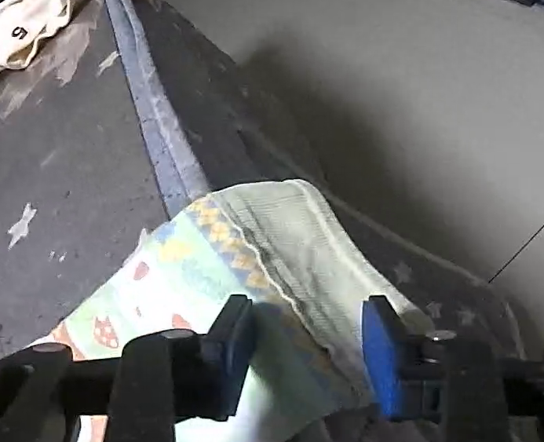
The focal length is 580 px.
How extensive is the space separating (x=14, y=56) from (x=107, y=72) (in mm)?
228

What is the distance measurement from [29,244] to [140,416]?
260 millimetres

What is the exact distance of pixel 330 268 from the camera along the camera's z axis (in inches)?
7.45

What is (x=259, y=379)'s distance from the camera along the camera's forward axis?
6.28 inches

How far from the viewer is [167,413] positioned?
0.075 metres

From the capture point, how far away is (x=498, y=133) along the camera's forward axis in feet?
3.216

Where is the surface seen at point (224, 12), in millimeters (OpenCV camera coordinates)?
(-175, -730, 1966)

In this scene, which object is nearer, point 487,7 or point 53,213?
point 53,213

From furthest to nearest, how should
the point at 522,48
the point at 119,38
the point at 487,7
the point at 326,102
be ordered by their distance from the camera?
the point at 326,102 → the point at 487,7 → the point at 522,48 → the point at 119,38

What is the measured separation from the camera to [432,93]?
1.138 m

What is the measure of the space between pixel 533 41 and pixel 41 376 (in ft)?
3.805

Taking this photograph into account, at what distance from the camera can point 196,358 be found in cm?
10.5

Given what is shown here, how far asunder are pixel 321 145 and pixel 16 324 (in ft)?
3.444

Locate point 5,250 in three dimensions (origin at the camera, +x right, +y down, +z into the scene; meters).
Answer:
(-0.158, 0.020, 0.323)

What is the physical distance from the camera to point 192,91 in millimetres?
353

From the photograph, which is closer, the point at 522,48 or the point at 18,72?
the point at 18,72

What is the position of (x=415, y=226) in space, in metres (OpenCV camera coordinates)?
(0.248, 0.011, 0.994)

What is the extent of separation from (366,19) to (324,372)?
1.396 metres

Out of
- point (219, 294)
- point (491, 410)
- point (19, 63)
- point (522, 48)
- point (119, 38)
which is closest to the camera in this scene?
point (491, 410)

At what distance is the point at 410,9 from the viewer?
4.356 ft

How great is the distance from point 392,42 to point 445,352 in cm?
131.4

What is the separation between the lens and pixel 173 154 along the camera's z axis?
26.2 centimetres

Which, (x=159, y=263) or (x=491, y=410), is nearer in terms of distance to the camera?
(x=491, y=410)
